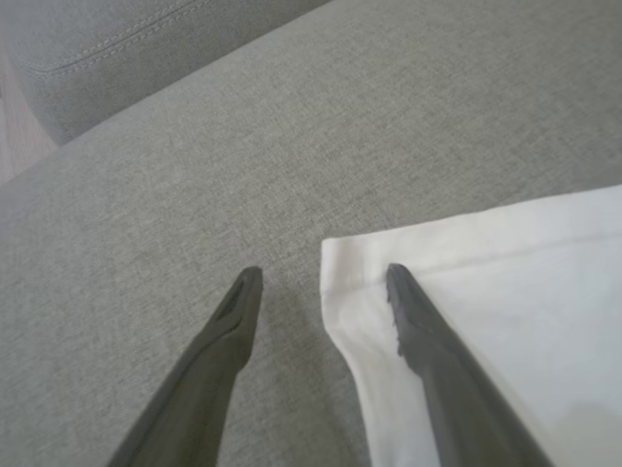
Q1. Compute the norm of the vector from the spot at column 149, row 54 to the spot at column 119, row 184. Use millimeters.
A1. about 176 mm

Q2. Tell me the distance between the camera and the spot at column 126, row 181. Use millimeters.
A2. about 146 mm

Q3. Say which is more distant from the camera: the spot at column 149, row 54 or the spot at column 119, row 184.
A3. the spot at column 149, row 54

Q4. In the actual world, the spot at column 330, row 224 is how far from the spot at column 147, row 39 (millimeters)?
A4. about 249 mm

